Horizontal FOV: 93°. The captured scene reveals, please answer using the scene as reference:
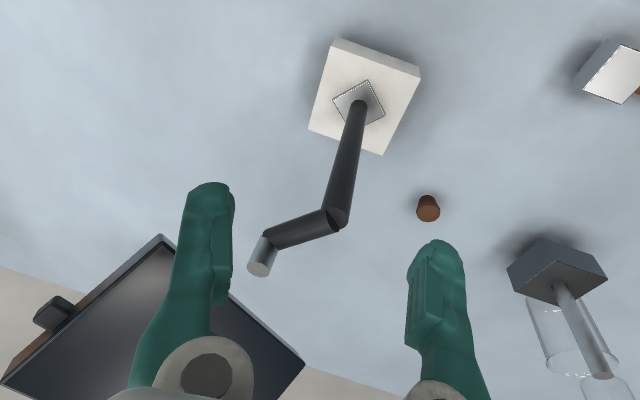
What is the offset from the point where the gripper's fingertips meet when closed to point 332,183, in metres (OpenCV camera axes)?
(0.007, -0.026, 0.114)

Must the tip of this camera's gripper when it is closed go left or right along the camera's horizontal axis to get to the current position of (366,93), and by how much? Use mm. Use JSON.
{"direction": "right", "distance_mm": 53}

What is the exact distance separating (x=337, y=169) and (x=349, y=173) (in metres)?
0.011

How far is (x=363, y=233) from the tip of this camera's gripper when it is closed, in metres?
0.485

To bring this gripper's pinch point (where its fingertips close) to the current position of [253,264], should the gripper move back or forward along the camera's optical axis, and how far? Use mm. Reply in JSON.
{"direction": "forward", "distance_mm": 98}

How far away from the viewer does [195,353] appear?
6.0cm

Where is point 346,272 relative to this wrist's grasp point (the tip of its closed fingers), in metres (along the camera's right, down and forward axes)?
(0.057, 0.149, 0.560)

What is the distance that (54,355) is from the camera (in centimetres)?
14.4

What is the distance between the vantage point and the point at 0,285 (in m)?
1.574

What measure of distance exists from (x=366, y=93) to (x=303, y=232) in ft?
0.714

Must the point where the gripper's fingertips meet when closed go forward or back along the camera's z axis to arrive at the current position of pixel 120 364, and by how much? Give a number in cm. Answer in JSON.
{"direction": "forward", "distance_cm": 3.7}

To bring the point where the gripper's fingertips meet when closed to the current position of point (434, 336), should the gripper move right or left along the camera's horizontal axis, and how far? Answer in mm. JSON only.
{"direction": "right", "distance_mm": 30}

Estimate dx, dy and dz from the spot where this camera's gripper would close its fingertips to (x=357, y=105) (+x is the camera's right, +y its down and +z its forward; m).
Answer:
(0.041, -0.123, 0.231)

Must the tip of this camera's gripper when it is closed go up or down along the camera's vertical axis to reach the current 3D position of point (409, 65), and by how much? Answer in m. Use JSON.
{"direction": "up", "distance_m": 0.178}

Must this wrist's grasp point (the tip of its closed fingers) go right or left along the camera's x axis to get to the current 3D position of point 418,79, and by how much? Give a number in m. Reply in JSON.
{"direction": "right", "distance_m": 0.110}

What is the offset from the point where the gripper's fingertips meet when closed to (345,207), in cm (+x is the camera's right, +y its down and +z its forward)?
(1.6, -0.8, 9.4)

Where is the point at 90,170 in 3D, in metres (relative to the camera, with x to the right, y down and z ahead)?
(-0.477, -0.061, 0.631)

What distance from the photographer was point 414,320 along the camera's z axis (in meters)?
0.094

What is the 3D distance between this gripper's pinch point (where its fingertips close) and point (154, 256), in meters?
0.099

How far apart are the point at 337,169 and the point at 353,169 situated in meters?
0.015
